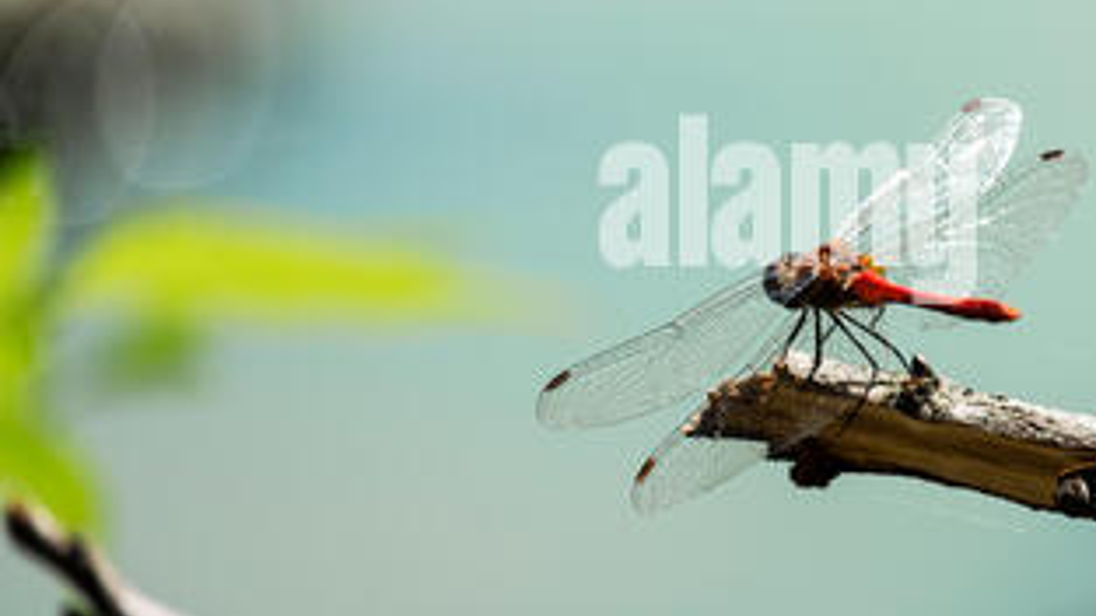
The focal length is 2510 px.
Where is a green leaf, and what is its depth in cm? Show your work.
Position in the image: (257, 274)
Edge pixels: (75, 264), (477, 288)
Apparent span = √((477 - 75)² + (288 - 264)²) = 403 px
Physical span ≈ 4.5 cm
Depth = focal length · physical span / apparent span = 2510 · 4.5 / 403 = 28.0 cm
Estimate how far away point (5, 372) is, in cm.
28.1
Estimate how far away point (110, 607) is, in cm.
30.8
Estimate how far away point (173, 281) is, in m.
0.280
